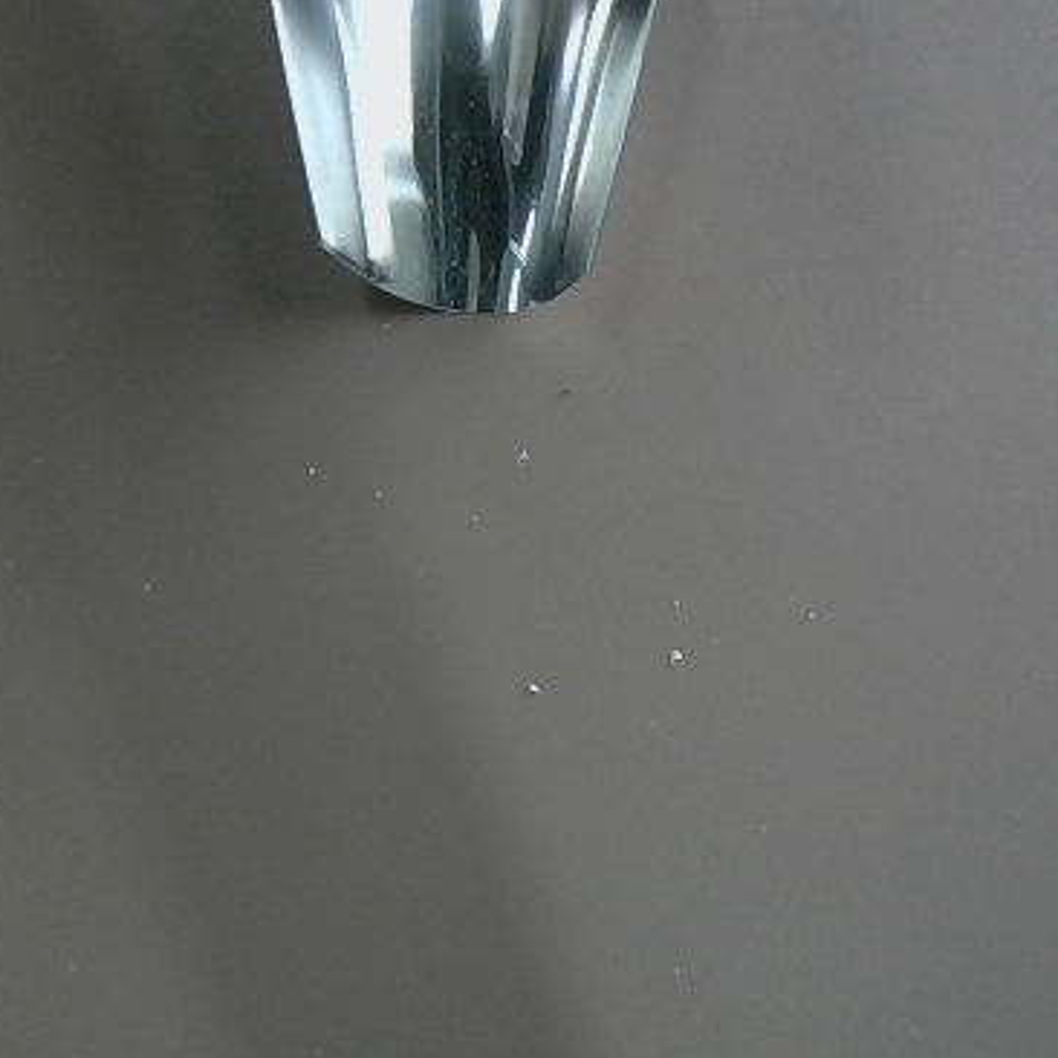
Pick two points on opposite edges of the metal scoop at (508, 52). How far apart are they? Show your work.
True size ≈ 8.7 cm
Edge pixels: (284, 52), (640, 52)
Size in the image = 640 - 284 = 356 px
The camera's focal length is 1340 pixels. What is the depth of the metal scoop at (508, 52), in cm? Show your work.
Depth = focal length * true size / size in the image = 1340 * 8.7 / 356 = 32.7 cm
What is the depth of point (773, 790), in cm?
36.4
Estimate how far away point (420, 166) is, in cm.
33.2
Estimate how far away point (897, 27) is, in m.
0.351
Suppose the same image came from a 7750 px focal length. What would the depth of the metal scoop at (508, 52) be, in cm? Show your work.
Depth = focal length * true size / size in the image = 7750 * 8.7 / 356 = 189.4 cm
